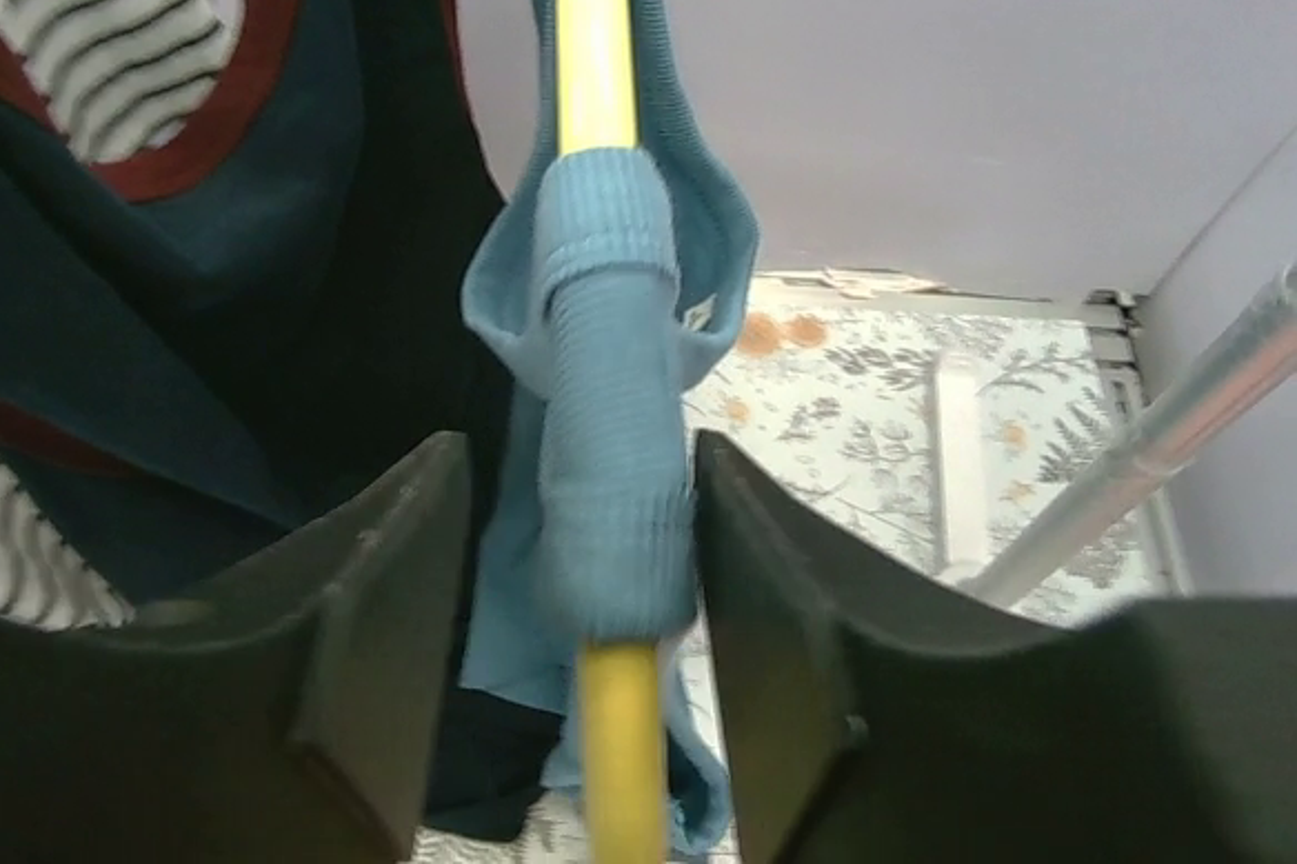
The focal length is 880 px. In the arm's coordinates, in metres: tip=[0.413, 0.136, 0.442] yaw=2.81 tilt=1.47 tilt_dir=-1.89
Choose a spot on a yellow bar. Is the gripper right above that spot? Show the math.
Yellow bar: at (618, 676)
Spot straight below the gripper: (579, 452)
Gap right in the picture ≈ 0.006 m
Gap up in the picture ≈ -0.039 m
Picture right, in the arm's axes = (cos(yaw), sin(yaw)) = (cos(2.81), sin(2.81)) = (-0.946, 0.326)
Picture up, in the arm's axes = (-sin(yaw), cos(yaw)) = (-0.326, -0.946)
Move = gap right · picture right + gap up · picture up = 0.006 · (-0.946, 0.326) + (-0.039) · (-0.326, -0.946) = (0.007, 0.039) m
Target = tip + move = (0.413, 0.136) + (0.007, 0.039) = (0.420, 0.175) m
Length of the move = √(0.007² + 0.039²) = 0.040 m
Lined up (within 0.02 m)? 0.040 ≥ 0.02, so no
